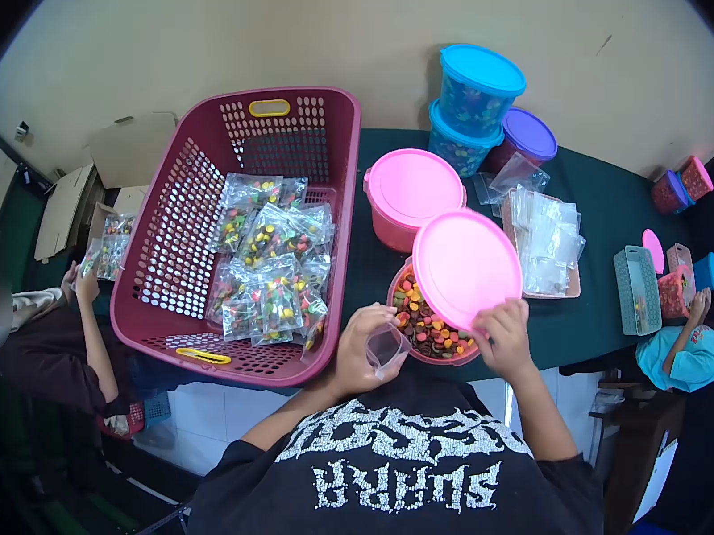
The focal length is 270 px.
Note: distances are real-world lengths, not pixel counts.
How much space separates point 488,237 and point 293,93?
49.8 centimetres

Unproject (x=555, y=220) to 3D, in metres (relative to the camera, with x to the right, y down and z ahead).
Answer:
(0.568, -0.138, 0.626)

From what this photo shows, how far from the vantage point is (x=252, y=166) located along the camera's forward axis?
708 mm

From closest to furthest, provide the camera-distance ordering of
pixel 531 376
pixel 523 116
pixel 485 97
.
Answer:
1. pixel 531 376
2. pixel 485 97
3. pixel 523 116

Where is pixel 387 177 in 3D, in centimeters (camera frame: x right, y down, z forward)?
(6.5, -19.7, 57.7)

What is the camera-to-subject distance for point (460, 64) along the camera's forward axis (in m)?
0.458

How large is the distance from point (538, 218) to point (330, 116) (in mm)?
600

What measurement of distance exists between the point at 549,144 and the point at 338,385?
0.876 metres

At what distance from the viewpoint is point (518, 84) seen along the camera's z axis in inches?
17.54

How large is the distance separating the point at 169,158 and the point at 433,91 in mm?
723

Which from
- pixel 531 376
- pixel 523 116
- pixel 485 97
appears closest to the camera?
pixel 531 376

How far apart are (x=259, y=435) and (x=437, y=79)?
92.6 centimetres

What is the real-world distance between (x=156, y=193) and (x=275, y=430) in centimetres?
52.3

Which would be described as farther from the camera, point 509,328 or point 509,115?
point 509,115

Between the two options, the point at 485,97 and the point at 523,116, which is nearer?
the point at 485,97

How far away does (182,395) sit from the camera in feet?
4.561

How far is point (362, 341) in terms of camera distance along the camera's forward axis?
31.7cm

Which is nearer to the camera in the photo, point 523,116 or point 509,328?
point 509,328

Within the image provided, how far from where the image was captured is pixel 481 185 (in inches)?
30.51

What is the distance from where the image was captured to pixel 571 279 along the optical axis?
2.090 feet

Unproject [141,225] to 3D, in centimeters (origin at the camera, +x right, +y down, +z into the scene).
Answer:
(-44.1, -8.6, 42.6)

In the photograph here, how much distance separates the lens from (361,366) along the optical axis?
32.4 centimetres

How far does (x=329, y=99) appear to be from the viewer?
50.2 cm
